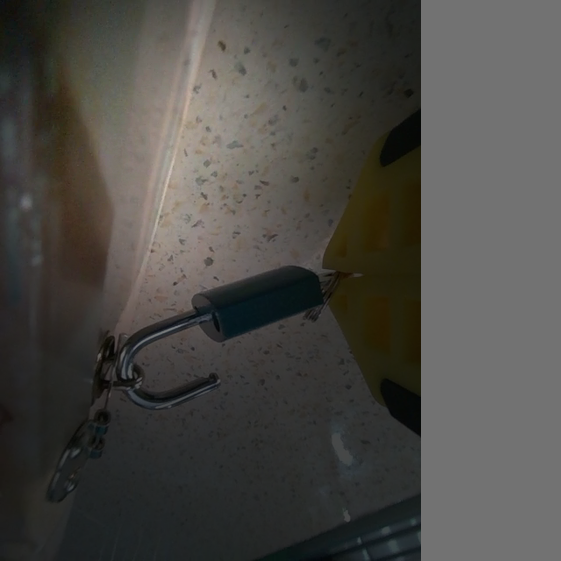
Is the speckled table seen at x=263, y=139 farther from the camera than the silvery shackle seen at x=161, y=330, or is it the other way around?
speckled table
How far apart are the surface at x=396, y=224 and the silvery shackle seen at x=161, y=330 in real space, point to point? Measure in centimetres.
5.2
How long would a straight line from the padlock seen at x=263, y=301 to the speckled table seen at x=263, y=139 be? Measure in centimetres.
5.1
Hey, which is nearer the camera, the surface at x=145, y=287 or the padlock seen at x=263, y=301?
padlock seen at x=263, y=301
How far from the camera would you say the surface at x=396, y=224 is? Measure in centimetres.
5.9
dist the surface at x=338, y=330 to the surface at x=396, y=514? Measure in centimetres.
17.9
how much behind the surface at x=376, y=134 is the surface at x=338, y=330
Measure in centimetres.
4.4
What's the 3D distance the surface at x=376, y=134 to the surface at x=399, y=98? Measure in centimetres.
1.0
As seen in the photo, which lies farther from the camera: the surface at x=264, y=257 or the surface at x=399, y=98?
surface at x=264, y=257
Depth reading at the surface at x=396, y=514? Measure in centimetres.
22.8
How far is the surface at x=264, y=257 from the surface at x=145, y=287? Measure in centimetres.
4.9
